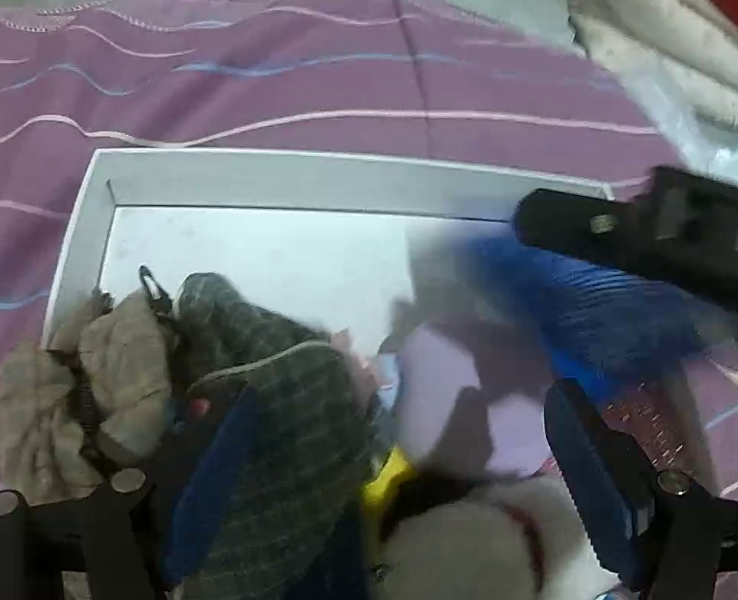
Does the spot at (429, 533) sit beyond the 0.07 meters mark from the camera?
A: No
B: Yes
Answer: B
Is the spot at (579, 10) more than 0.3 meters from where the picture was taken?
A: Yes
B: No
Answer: A
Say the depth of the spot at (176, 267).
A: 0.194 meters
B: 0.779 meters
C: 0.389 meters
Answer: A
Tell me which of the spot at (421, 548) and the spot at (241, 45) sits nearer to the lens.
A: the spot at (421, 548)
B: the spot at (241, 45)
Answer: A
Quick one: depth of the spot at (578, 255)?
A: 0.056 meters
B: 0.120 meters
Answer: B
